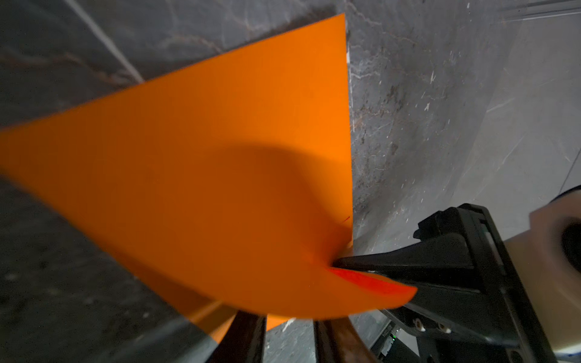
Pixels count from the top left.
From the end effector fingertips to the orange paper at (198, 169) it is 0.068 m.
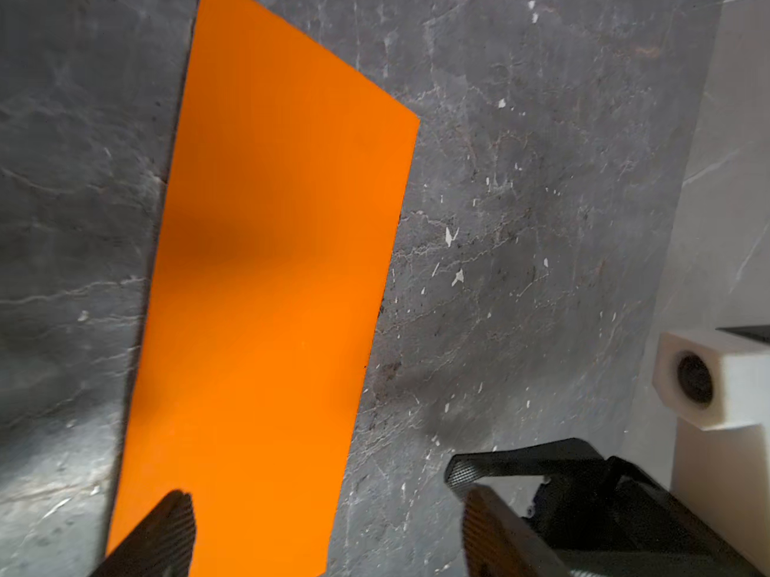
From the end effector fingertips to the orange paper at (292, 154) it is 0.103 m.
